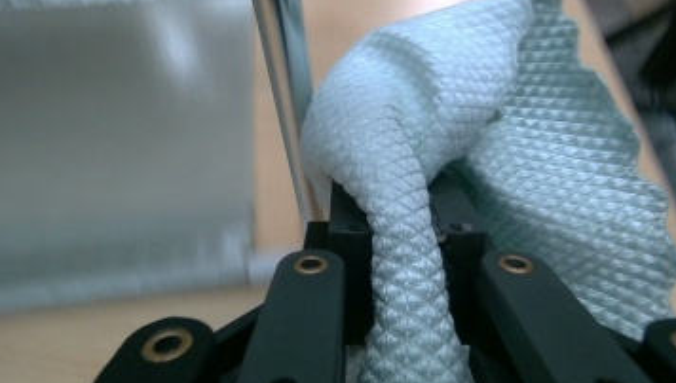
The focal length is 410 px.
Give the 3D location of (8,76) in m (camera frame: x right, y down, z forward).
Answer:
(-0.199, -0.070, 0.255)

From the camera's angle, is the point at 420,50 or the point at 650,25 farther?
the point at 650,25

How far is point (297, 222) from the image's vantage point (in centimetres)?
18.7

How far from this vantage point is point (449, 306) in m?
0.08

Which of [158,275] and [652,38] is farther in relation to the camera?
[652,38]

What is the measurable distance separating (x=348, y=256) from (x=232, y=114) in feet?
0.57

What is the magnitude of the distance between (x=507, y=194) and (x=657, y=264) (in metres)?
0.04

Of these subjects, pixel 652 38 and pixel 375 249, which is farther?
pixel 652 38

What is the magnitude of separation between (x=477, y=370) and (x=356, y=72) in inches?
2.61

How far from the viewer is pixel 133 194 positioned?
198 millimetres

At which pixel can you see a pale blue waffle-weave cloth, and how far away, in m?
(542,141), 0.112 m

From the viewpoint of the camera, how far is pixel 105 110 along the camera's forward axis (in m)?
0.23

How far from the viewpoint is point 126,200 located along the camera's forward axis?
19.6 centimetres

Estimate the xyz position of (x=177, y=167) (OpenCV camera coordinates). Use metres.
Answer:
(-0.079, -0.012, 0.208)

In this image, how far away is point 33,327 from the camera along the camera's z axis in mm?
160

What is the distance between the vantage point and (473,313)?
0.253ft

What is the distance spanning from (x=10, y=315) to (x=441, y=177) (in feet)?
0.56

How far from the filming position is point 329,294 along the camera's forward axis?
0.213 ft
